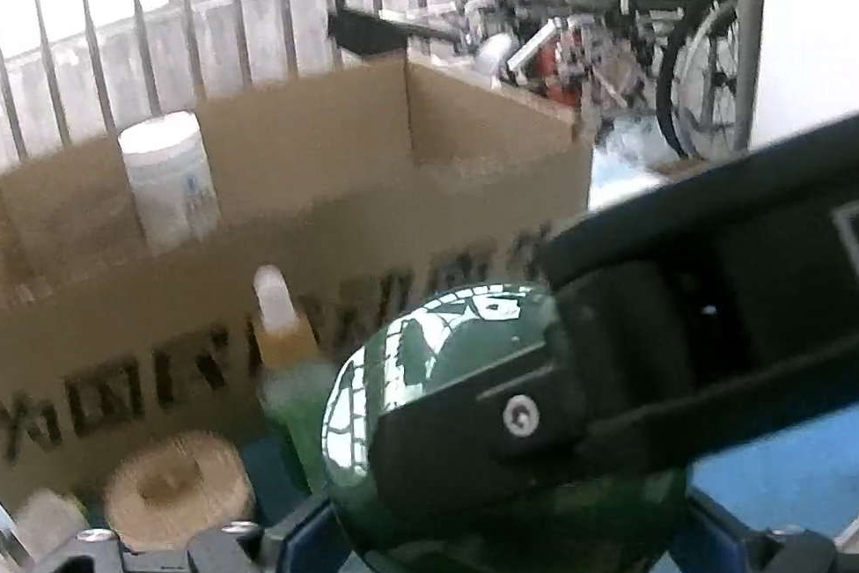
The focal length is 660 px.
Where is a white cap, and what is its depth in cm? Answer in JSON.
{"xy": [276, 310], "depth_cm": 21.9}
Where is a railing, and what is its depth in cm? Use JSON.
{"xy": [115, 4], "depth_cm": 143.3}
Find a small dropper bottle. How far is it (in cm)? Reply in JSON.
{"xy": [296, 354], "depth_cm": 22.9}
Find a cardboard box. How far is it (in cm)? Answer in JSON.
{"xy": [389, 183], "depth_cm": 24.3}
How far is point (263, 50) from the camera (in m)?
1.747
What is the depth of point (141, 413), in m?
0.243
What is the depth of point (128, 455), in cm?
25.1
